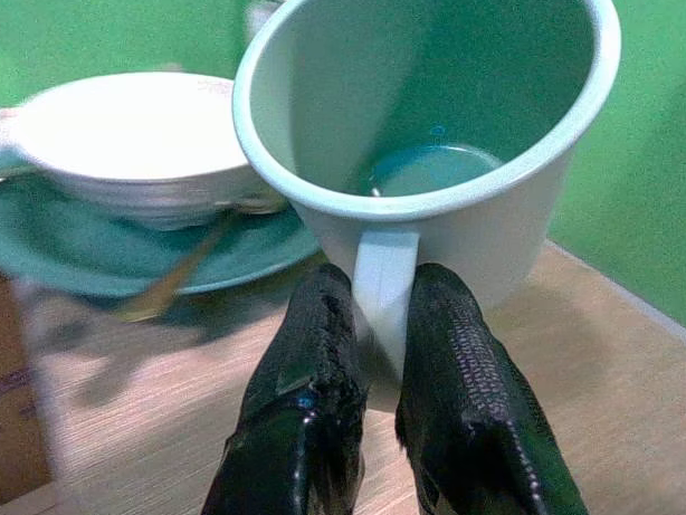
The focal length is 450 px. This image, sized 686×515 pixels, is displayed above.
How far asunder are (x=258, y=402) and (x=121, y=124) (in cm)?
28.9

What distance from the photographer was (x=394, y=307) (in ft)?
0.27

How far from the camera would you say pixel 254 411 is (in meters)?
0.06

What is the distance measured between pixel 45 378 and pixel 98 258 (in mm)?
67

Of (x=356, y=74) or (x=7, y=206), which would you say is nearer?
(x=356, y=74)

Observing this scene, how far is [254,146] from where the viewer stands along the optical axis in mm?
97

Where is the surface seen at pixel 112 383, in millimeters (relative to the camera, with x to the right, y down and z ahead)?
(-106, 58, 207)

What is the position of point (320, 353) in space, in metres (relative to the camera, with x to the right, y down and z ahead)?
(-0.003, 0.014, 0.065)

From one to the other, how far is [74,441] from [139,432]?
0.02 metres

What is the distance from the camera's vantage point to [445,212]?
0.260 feet

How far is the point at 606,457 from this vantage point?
0.706ft

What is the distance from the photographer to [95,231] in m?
0.26

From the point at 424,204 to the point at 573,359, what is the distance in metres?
0.22

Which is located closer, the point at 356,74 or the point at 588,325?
the point at 356,74

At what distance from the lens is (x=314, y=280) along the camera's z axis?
0.08 m

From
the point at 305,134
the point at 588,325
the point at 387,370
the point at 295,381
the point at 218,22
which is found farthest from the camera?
the point at 218,22

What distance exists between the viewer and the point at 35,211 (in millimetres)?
255

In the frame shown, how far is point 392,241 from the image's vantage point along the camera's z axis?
0.09 metres

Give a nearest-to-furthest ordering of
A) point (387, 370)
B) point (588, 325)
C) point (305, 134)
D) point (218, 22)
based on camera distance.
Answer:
point (387, 370)
point (305, 134)
point (588, 325)
point (218, 22)

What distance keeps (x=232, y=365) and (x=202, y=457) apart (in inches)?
1.81

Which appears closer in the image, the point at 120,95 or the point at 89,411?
the point at 89,411

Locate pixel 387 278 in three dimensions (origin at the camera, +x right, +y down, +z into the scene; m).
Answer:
(0.008, 0.004, 0.084)

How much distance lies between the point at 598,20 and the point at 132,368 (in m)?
0.22
